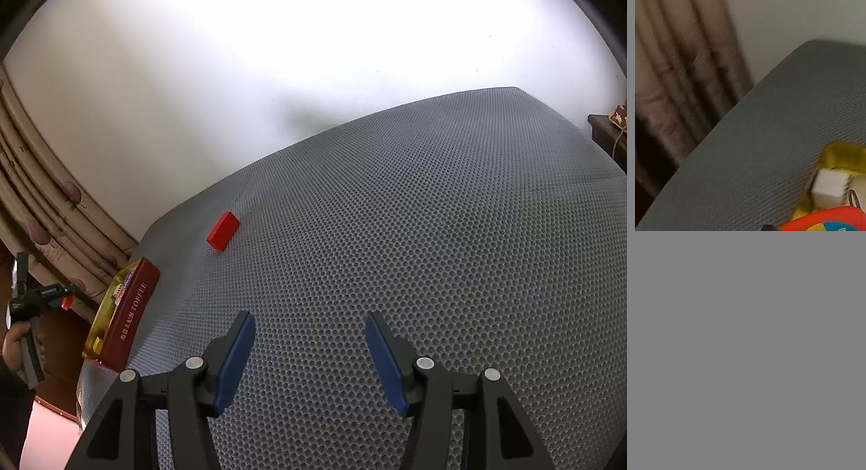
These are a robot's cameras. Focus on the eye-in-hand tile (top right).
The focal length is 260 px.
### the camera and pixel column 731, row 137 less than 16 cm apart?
no

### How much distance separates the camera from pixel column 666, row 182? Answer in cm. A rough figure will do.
67 cm or so.

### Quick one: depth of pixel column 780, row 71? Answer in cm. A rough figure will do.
About 48 cm from the camera.

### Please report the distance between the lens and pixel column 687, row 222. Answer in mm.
About 291 mm.

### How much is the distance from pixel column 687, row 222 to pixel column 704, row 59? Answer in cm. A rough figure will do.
Approximately 52 cm.

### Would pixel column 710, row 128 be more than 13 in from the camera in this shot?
yes

